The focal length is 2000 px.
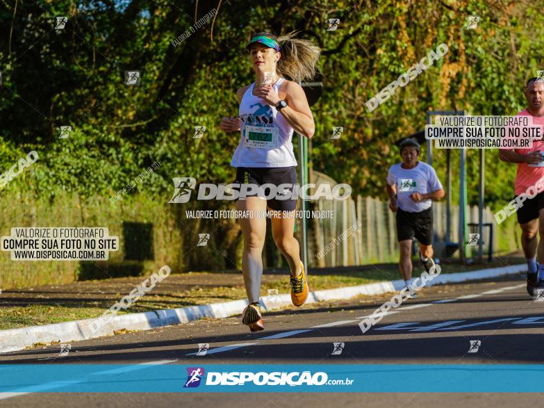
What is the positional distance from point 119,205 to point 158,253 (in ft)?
11.9

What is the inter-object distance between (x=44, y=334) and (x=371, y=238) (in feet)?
145

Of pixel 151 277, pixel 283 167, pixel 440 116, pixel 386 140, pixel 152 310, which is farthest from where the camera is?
pixel 386 140

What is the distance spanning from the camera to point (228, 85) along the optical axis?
43.8m

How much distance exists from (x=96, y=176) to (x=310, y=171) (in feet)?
27.7

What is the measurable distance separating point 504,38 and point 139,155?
952 cm

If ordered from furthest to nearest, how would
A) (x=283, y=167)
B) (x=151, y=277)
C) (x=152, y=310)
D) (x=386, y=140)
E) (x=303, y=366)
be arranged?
(x=386, y=140)
(x=151, y=277)
(x=152, y=310)
(x=283, y=167)
(x=303, y=366)

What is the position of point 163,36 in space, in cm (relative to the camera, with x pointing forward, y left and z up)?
(4234, 229, 354)

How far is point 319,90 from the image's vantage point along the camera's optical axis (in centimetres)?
2930

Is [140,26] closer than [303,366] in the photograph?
No

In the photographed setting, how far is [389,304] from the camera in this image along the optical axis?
978 inches

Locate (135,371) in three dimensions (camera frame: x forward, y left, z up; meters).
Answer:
(12.91, 0.88, -1.08)

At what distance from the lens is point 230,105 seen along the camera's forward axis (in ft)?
144

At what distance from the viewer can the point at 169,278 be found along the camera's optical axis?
36.6m

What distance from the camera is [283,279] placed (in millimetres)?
33344

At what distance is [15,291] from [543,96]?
9.58 m

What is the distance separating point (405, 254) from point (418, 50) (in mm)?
11475

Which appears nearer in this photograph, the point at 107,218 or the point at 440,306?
the point at 440,306

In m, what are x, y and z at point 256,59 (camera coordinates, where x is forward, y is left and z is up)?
(16.77, 0.13, 1.21)

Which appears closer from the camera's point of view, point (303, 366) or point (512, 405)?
point (512, 405)

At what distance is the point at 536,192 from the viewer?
23756 millimetres

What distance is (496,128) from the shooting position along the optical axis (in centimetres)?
4054

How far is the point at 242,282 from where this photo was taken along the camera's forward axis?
3372 cm
